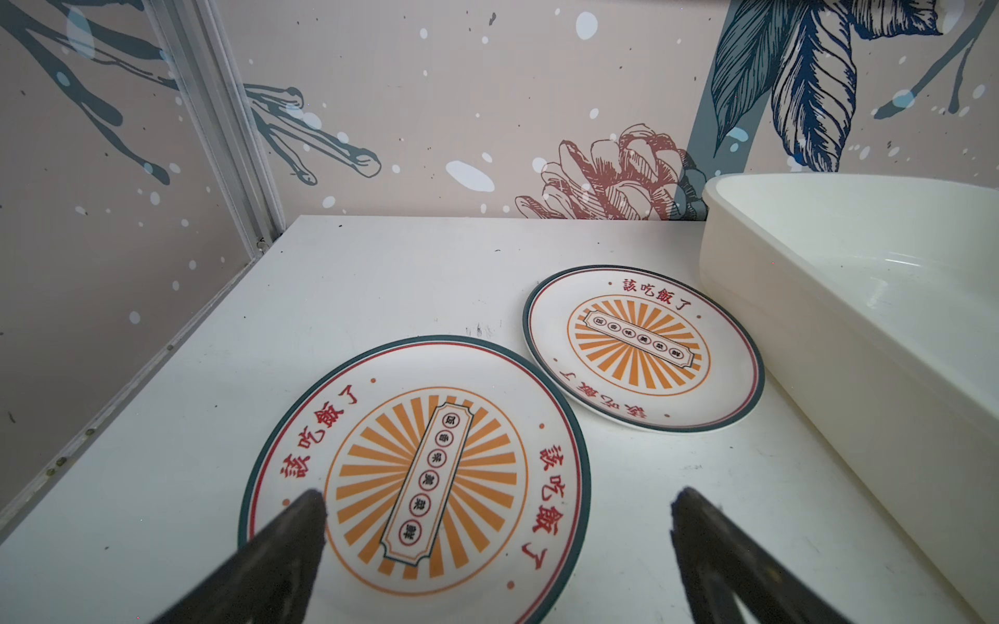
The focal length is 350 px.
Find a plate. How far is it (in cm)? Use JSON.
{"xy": [435, 436], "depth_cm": 22.2}
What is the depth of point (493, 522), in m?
0.186
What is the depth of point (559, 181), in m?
0.465
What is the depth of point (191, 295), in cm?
36.8
